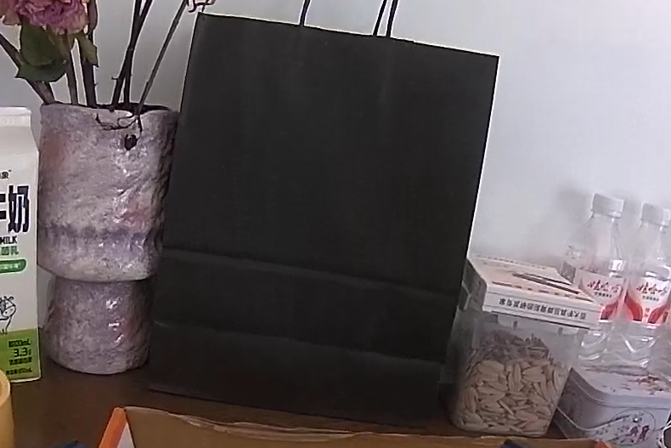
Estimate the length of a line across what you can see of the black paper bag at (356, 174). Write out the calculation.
Actual size ≈ 24.8 cm
Endpoints: (175, 147), (475, 193)
Size in the image = √((475 − 175)² + (193 − 147)²) = 304 px
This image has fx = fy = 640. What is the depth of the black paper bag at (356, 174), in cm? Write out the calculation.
Depth = focal length × actual size ÷ size in the image = 640 × 24.8 ÷ 304 = 52.2 cm
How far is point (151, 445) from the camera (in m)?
0.38
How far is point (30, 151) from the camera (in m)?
0.47
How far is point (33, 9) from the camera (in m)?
0.39
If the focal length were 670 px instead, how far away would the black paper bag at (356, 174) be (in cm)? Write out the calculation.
Depth = focal length × actual size ÷ size in the image = 670 × 24.8 ÷ 304 = 54.7 cm
